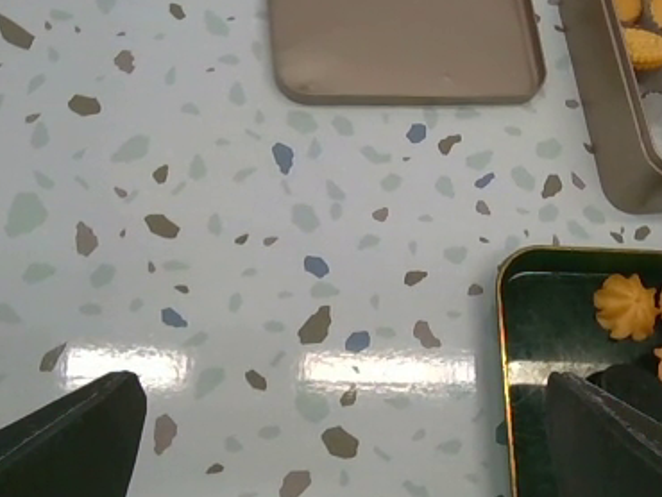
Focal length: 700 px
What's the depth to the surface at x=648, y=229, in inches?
18 in
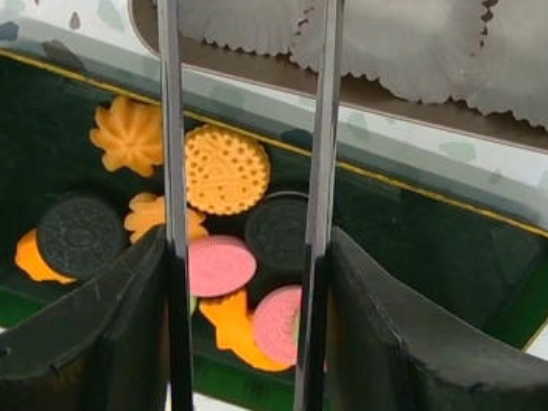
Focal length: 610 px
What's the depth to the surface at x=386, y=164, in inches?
12 in
